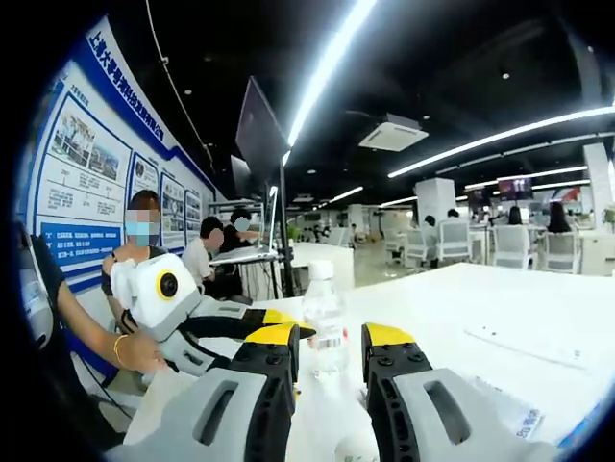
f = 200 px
Camera distance of the point at (397,306) in m?
Answer: In camera coordinates, the point at (397,306) has a depth of 0.51 m.
Depth check: which is nearer the camera, the point at (354,74) or the point at (493,315)?
Answer: For the point at (354,74) versus the point at (493,315), closer to the camera is the point at (493,315).
For the point at (351,162) and the point at (164,243), whose distance to the camera is larger?
Answer: Comparing the point at (164,243) and the point at (351,162), the more distant object is the point at (351,162).
